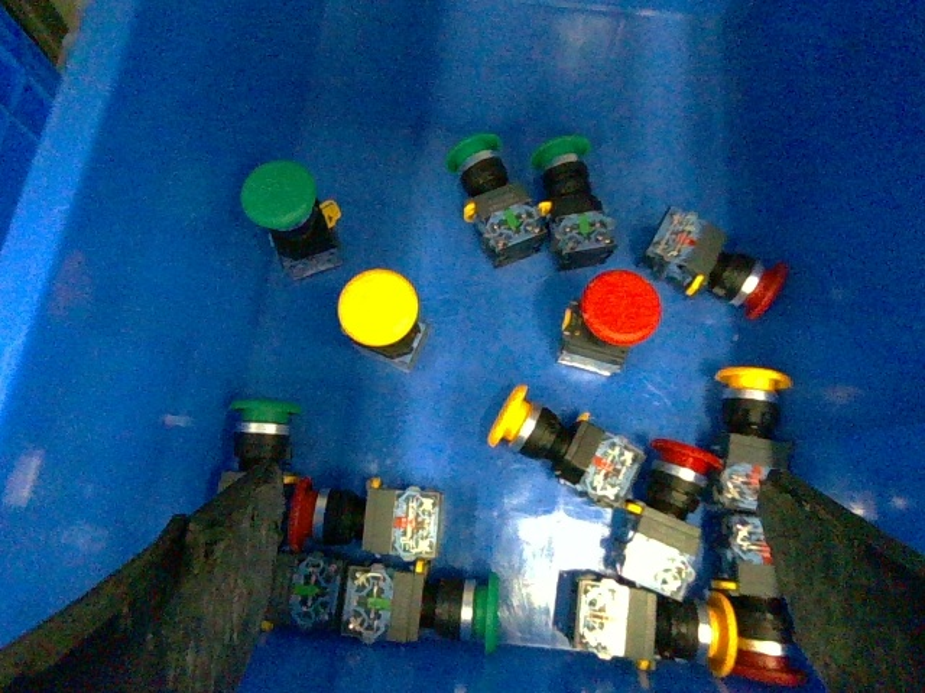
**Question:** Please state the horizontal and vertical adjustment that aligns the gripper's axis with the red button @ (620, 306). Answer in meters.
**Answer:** right by 0.067 m, down by 0.048 m

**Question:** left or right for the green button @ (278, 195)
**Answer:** left

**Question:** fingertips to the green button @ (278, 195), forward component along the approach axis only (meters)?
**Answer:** about 0.209 m

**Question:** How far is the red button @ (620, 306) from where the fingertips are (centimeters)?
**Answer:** about 19.1 cm

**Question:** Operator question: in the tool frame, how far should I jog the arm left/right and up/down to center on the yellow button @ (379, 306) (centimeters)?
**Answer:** left by 4.7 cm, down by 4.7 cm

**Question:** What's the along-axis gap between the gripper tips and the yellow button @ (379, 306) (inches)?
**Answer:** about 6.7 in

